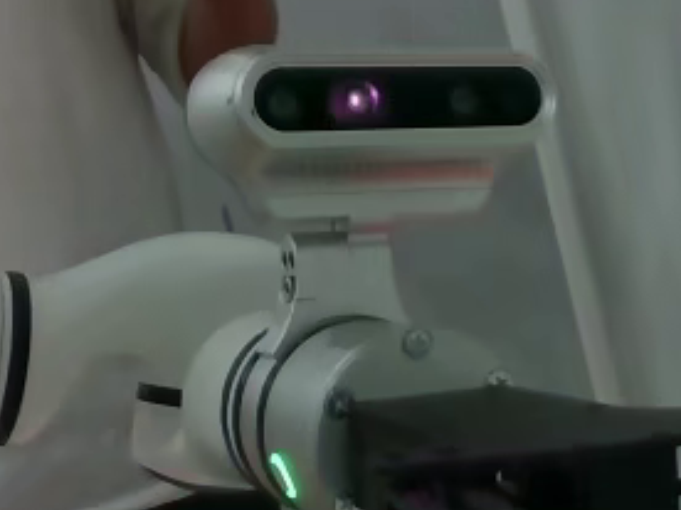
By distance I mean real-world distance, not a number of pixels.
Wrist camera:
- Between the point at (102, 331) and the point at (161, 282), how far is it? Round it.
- Roughly 3 cm in a straight line.
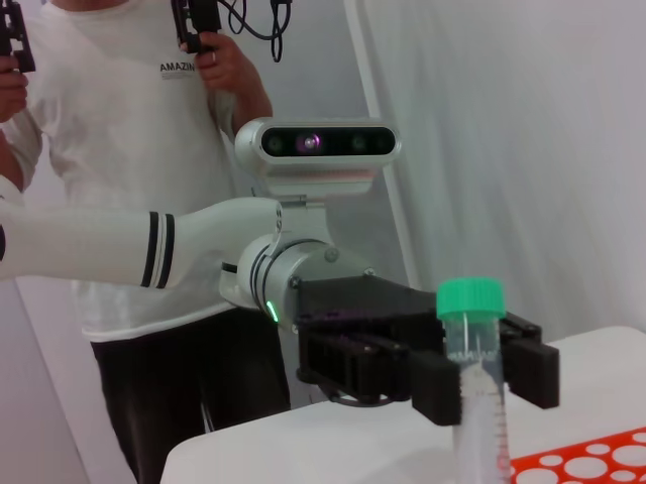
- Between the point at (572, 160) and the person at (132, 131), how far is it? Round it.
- Roughly 63 cm in a straight line.
